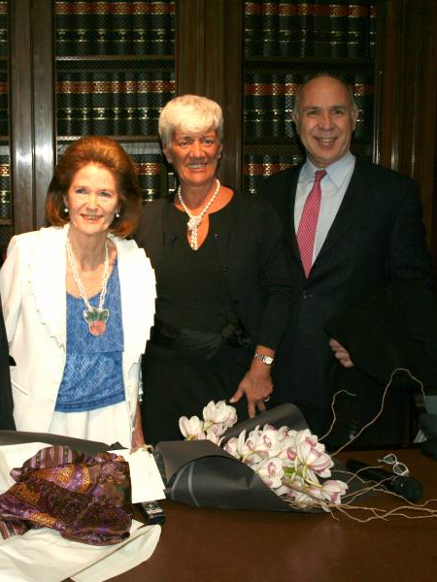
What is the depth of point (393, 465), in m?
1.51
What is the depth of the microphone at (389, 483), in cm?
147.4
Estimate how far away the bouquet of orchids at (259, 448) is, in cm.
135.6
